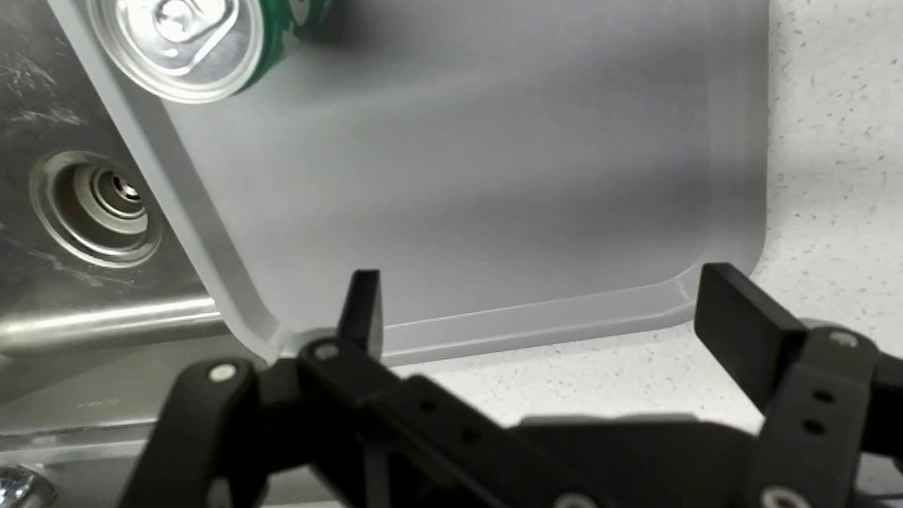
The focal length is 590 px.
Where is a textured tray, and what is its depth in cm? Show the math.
Pixel: (500, 148)
Edge pixels: (132, 151), (765, 151)
Size in pixels = 765 - 132 = 633 px
Real size ~ 31.2 cm
Distance from the camera = focal length * real size / size in pixels = 590 * 31.2 / 633 = 29.1 cm
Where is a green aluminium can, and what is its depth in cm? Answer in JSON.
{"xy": [204, 6], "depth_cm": 17.6}
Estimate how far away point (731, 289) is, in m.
0.141
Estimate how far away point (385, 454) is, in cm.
9.2
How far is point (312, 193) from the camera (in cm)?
32.5
